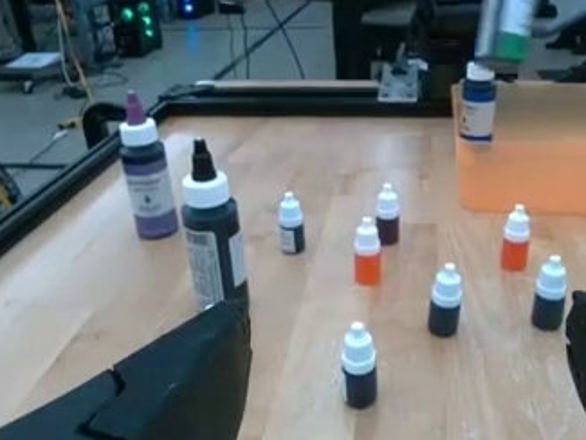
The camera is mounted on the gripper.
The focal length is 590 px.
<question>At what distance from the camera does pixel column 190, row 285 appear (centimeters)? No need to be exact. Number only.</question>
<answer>44</answer>
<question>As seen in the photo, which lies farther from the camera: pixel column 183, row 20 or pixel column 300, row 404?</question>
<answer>pixel column 183, row 20</answer>
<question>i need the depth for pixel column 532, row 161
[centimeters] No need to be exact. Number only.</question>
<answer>46</answer>
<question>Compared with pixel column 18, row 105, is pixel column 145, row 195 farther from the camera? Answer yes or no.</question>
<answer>No</answer>
